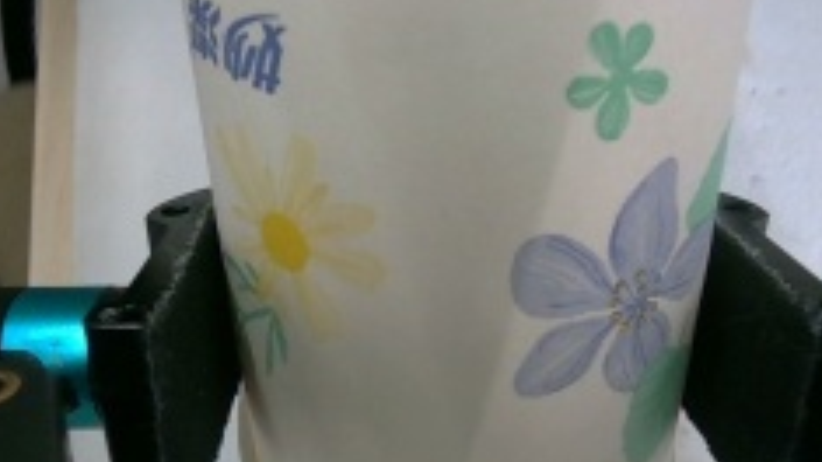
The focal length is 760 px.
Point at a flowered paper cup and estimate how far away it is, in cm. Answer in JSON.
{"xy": [470, 211], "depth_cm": 7.2}
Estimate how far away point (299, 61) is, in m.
0.070
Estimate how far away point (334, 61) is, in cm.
6.8
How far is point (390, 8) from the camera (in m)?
0.065
